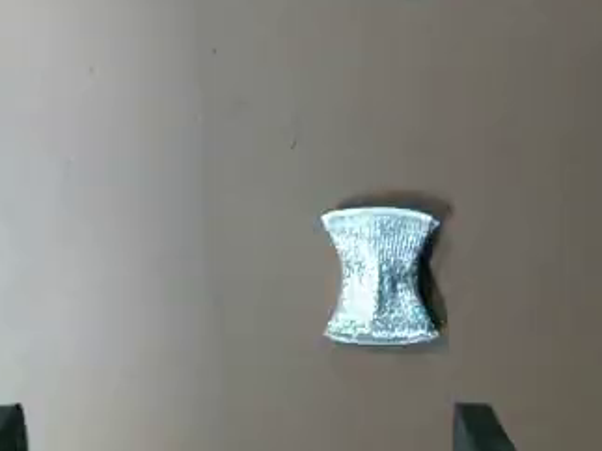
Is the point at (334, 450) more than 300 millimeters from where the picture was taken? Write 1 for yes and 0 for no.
1
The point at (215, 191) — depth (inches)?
23.9 inches
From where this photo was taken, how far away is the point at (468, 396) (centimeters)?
64.1 centimeters
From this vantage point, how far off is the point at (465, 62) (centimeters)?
58.3 centimeters
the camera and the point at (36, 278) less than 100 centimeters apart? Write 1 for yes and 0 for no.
1
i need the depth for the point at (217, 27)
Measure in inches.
22.9 inches
